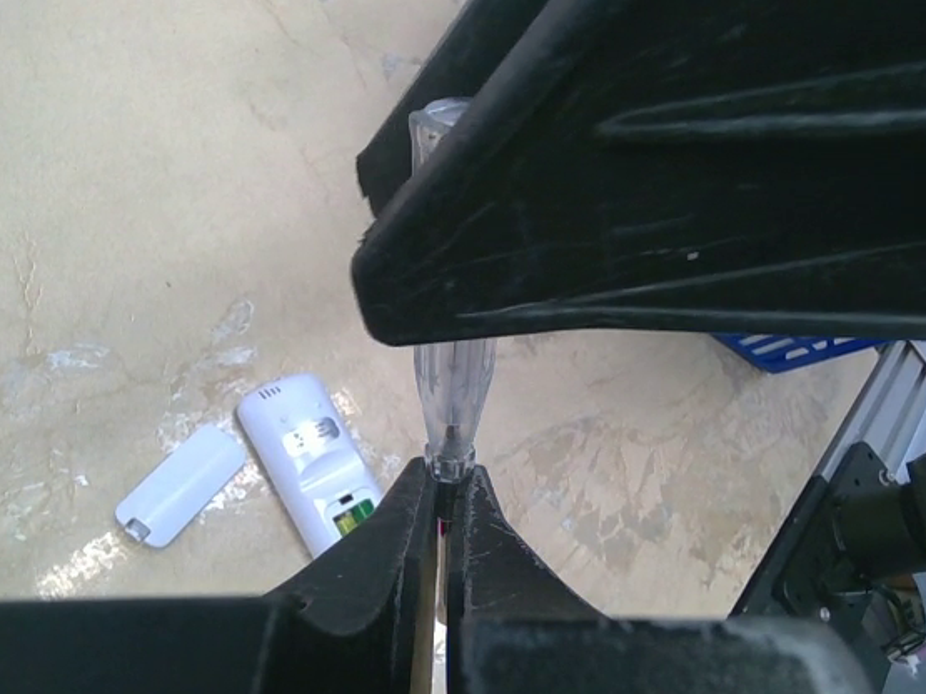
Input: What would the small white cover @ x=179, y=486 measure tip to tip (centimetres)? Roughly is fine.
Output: About 6 centimetres.
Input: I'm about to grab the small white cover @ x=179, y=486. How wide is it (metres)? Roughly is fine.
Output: Around 0.03 metres across.
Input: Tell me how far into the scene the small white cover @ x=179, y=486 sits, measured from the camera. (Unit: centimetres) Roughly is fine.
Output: About 29 centimetres from the camera.
